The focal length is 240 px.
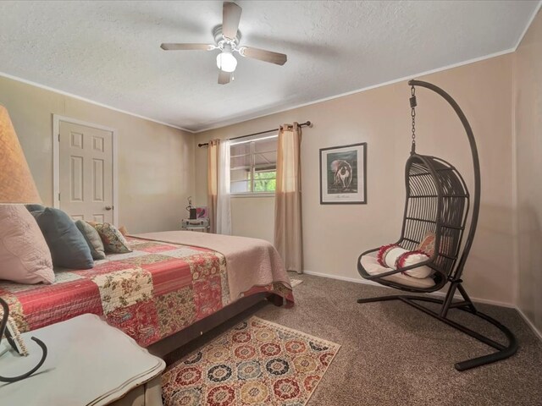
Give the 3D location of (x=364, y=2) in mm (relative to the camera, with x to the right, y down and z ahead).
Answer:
(695, -1488, 1798)

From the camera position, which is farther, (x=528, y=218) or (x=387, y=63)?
(x=387, y=63)

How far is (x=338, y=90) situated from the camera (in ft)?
10.5

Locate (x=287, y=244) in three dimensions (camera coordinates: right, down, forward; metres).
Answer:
(0.25, 0.63, 3.66)

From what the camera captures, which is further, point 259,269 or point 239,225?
point 239,225

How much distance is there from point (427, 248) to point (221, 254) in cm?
178

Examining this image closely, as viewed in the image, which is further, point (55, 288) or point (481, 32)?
point (481, 32)

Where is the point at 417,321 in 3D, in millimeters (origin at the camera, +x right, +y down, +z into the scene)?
(1247, 1016, 2066)

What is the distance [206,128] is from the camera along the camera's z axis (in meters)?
4.75

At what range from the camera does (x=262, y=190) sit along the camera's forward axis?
4141 millimetres

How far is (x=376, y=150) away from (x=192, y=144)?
3523 millimetres

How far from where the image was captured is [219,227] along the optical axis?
4.41 meters

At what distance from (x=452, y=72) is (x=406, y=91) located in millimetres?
444

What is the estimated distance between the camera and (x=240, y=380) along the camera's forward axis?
144 centimetres

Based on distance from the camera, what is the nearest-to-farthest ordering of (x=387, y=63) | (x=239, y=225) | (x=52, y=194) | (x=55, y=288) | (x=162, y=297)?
(x=55, y=288) → (x=162, y=297) → (x=387, y=63) → (x=52, y=194) → (x=239, y=225)

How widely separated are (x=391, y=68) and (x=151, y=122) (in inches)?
148

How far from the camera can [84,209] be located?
133 inches

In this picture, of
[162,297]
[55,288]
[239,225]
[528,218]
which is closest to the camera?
[55,288]

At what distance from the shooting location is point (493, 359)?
153cm

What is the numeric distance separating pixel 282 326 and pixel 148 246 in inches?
56.8

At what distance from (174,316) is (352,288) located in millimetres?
2164

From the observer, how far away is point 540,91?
1829mm

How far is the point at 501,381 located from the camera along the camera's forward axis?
1386 mm
